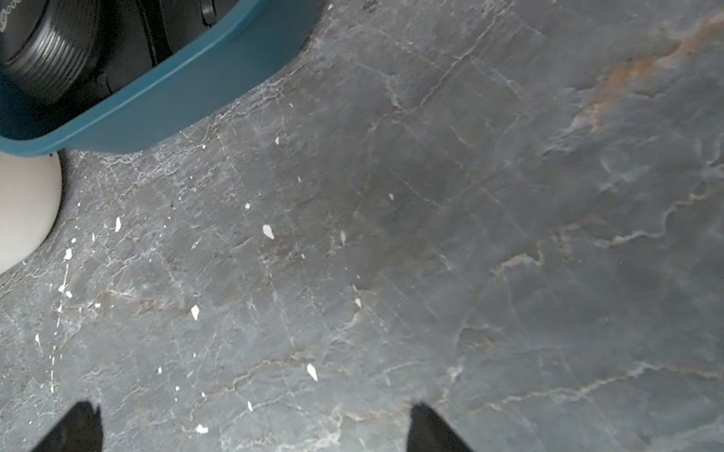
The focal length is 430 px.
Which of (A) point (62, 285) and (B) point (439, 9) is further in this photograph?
(A) point (62, 285)

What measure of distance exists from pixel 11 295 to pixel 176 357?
117mm

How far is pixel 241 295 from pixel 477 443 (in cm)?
10.2

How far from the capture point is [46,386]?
0.689 feet

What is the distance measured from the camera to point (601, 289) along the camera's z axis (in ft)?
0.56

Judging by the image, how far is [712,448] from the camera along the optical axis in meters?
0.17

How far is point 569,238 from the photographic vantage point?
17.2 cm

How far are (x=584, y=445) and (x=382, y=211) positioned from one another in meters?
0.10

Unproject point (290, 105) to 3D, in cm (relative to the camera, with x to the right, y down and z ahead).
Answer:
(-3.3, -5.1, 18.9)

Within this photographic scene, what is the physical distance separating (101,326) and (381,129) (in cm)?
16.7

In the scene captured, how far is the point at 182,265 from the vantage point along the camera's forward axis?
0.20m

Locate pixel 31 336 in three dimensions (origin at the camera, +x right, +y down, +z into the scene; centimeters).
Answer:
(-18.4, 5.9, 21.3)

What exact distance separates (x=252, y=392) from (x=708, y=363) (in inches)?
6.07

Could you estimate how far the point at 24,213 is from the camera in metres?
0.18

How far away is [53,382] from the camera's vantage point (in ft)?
0.69

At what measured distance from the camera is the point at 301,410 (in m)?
0.19

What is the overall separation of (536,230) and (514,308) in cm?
2.7

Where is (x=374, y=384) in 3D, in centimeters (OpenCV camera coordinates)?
(0.2, 5.7, 18.2)

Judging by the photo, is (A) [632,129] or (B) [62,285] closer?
(A) [632,129]

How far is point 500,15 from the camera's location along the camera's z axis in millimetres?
175

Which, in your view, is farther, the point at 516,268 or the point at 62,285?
the point at 62,285
